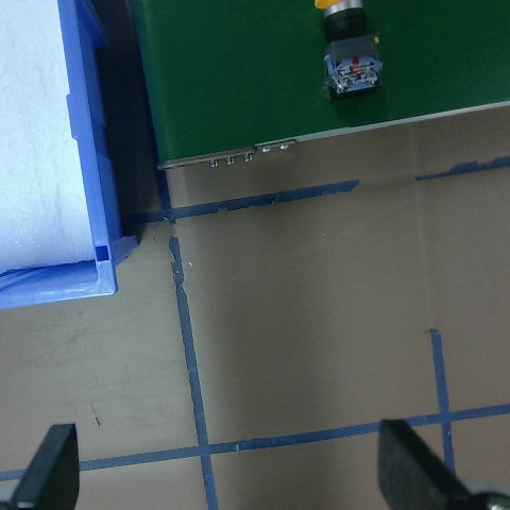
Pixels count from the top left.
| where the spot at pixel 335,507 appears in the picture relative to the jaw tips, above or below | below |
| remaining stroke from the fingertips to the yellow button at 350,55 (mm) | 233 |
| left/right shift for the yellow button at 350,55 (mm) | right 109 |
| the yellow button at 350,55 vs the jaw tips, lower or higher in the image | higher |
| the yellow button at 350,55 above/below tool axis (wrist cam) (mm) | up 184 |
